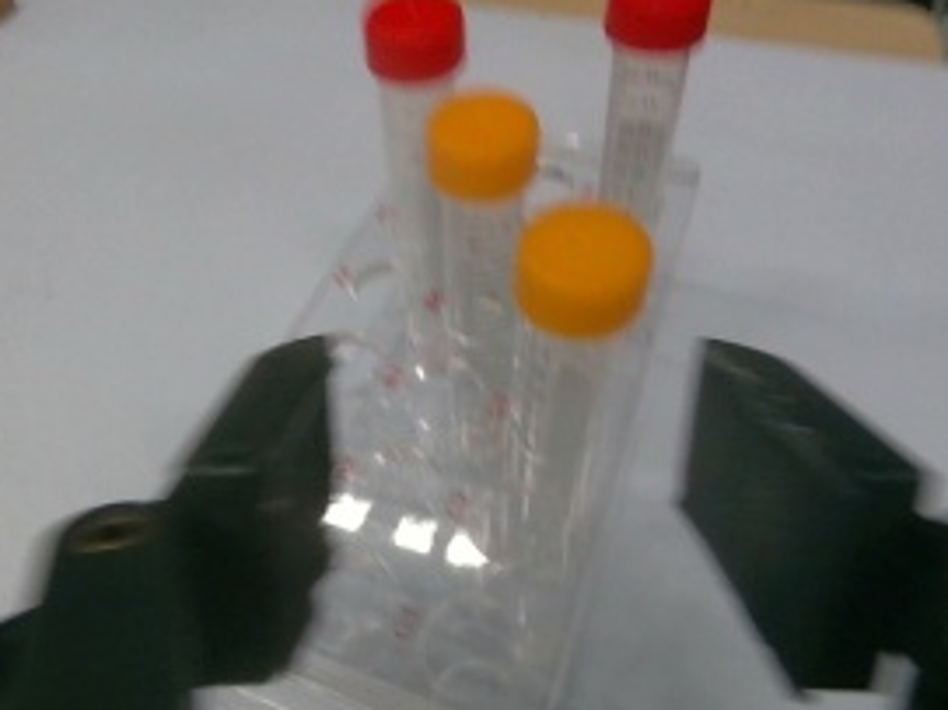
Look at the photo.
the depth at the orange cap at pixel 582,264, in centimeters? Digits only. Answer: 11.4
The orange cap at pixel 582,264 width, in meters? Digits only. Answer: 0.020
